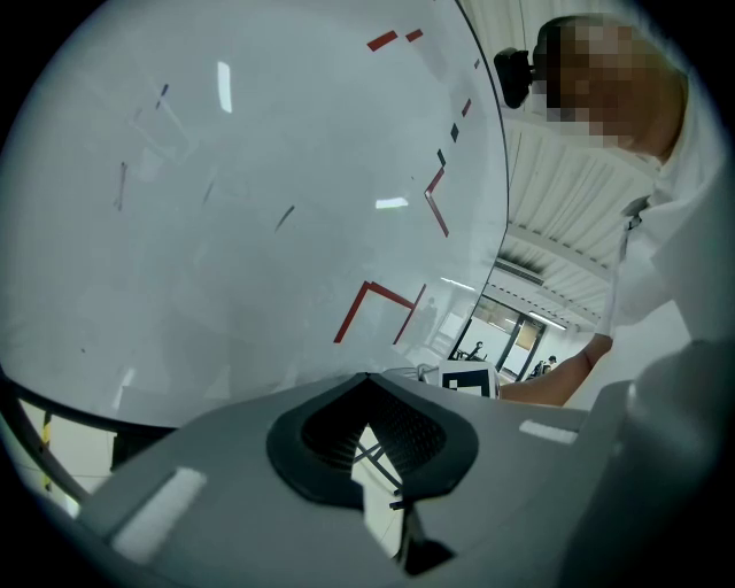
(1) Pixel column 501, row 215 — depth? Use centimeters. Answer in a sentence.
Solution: Seen from the camera, pixel column 501, row 215 lies at a depth of 59.6 cm.
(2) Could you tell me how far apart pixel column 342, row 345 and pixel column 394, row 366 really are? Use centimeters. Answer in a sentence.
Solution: As the crow flies, pixel column 342, row 345 to pixel column 394, row 366 is 19.2 cm.
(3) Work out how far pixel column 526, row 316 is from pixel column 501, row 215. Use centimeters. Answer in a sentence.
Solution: The straight-line distance between pixel column 526, row 316 and pixel column 501, row 215 is 526.3 cm.
